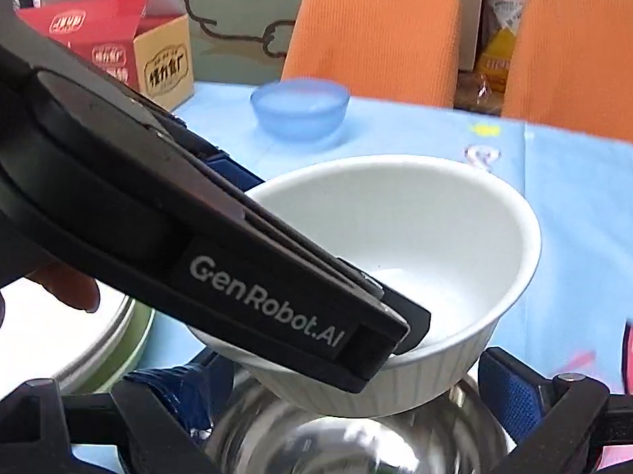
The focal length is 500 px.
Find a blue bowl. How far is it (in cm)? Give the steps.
Pixel: (284, 118)
Edge pixels: (253, 109), (346, 109)
Size in the image = 346 - 253 = 93 px
True size ≈ 8.9 cm
Distance = focal length * true size / size in the image = 500 * 8.9 / 93 = 47.8 cm
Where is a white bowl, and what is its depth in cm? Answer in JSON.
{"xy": [439, 230], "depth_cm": 16.3}
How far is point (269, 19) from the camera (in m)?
1.567
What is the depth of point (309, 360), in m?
0.096
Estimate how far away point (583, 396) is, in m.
0.084
